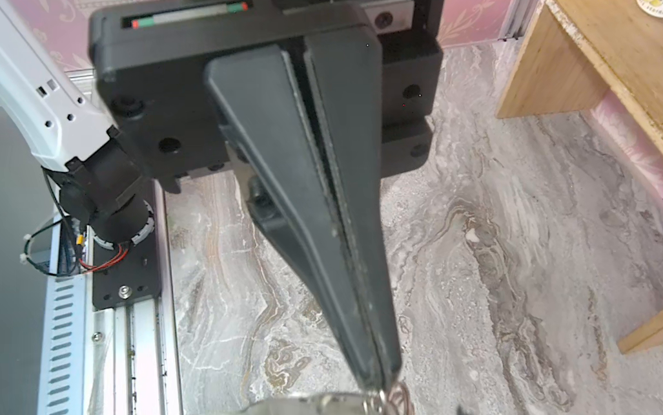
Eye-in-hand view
| the spot at pixel (555, 238) camera depth (inches) | 23.4 |
| depth at the spot at pixel (435, 296) (inches) | 21.3 |
| the spot at pixel (268, 116) vs the spot at pixel (306, 348) nearer | spot at pixel (268, 116) |
| the spot at pixel (496, 339) depth (inches) | 20.1 |
| depth at the spot at pixel (137, 72) (inches) | 4.4 |
| estimated depth of the spot at pixel (428, 192) (inches) | 24.8 |
| estimated 3D distance, the spot at pixel (435, 296) to the spot at pixel (555, 238) (inches) | 8.1 |
